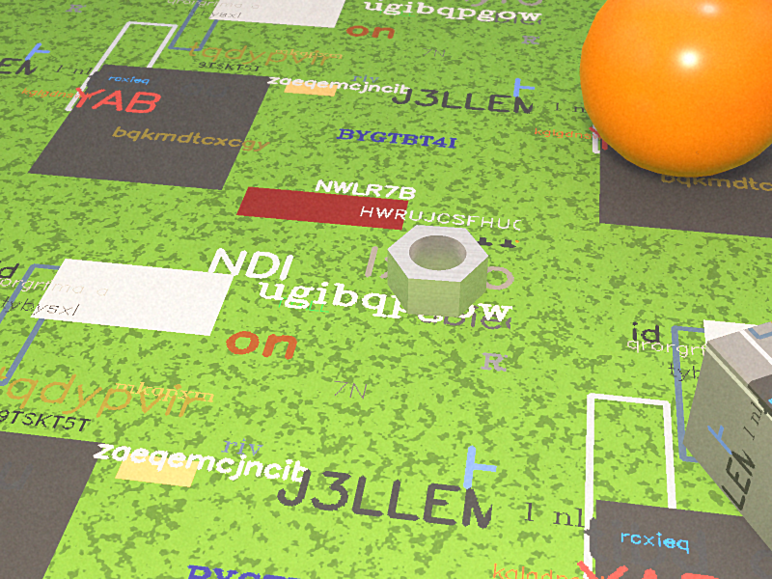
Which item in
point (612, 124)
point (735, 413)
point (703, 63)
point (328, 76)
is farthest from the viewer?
point (328, 76)

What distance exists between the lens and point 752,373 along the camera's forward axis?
0.260 meters

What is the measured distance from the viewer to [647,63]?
0.348 m

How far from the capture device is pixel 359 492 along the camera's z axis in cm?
28.0

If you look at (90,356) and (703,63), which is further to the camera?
(703,63)

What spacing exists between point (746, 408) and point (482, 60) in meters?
0.228

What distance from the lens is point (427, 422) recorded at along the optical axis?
0.981ft

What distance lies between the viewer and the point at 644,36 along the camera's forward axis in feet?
1.144

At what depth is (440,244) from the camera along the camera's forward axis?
34.1 centimetres

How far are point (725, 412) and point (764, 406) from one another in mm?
16

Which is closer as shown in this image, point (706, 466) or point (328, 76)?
point (706, 466)

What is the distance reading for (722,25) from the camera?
342 millimetres

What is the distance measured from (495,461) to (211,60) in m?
0.232

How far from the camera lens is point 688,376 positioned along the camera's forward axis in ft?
1.024

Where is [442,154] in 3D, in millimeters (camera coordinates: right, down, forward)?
(20, -47, 398)

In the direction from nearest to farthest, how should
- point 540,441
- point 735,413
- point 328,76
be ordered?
point 735,413 → point 540,441 → point 328,76

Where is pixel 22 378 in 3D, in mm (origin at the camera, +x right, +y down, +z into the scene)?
(-99, 24, 311)

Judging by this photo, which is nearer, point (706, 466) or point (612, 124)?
point (706, 466)

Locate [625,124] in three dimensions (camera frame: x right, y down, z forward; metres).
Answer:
(0.076, -0.052, 0.360)

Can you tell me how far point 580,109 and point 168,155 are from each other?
15.1cm

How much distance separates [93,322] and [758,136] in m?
0.211

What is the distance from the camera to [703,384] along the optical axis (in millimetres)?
276

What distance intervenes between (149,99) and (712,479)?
25.2 centimetres
